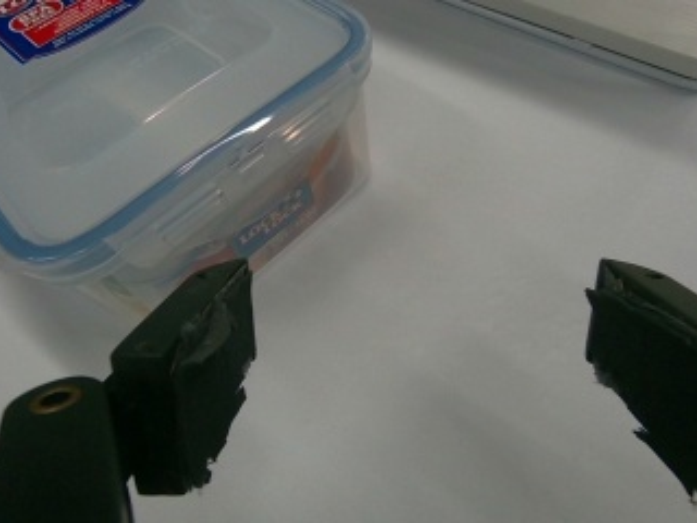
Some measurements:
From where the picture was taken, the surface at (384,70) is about 24 centimetres away.
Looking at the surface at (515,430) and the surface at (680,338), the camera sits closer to the surface at (680,338).
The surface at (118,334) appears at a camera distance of 19 centimetres.
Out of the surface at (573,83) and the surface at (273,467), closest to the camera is the surface at (273,467).
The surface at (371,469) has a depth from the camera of 15 centimetres.
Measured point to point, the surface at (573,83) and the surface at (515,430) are 16 centimetres apart.
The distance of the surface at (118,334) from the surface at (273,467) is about 8 centimetres.
